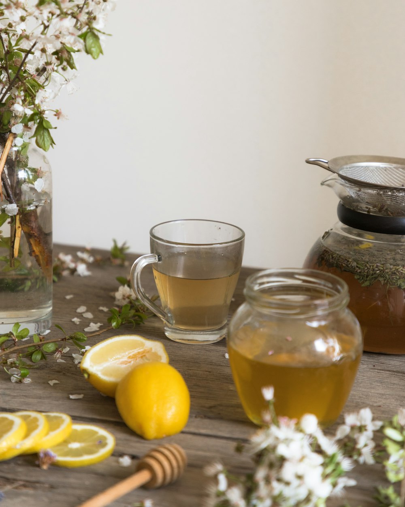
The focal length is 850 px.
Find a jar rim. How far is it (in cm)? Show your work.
Pixel: (296, 292)
Edge pixels: (243, 290), (348, 294)
Apparent size = √((348 - 243)² + (294 - 290)²) = 105 px
True size ≈ 7.7 cm
Distance from the camera = focal length · true size / apparent size = 850 · 7.7 / 105 = 62.3 cm
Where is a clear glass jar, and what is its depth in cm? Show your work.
Pixel: (294, 344)
Edge pixels: (291, 270), (299, 416)
Apparent size = √((299 - 291)² + (416 - 270)²) = 146 px
True size ≈ 10.3 cm
Distance from the camera = focal length · true size / apparent size = 850 · 10.3 / 146 = 60.0 cm
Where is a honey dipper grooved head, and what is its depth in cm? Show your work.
Pixel: (163, 465)
Edge pixels: (143, 486), (184, 450)
Apparent size = √((184 - 143)² + (486 - 450)²) = 55 px
True size ≈ 3.5 cm
Distance from the camera = focal length · true size / apparent size = 850 · 3.5 / 55 = 54.1 cm
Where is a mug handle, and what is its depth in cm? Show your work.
Pixel: (141, 290)
Edge pixels: (138, 257), (167, 324)
Apparent size = √((167 - 138)² + (324 - 257)²) = 73 px
True size ≈ 6.4 cm
Distance from the camera = focal length · true size / apparent size = 850 · 6.4 / 73 = 74.5 cm
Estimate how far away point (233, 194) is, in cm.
97.9
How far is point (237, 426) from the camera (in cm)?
62.2
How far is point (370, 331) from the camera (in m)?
0.714
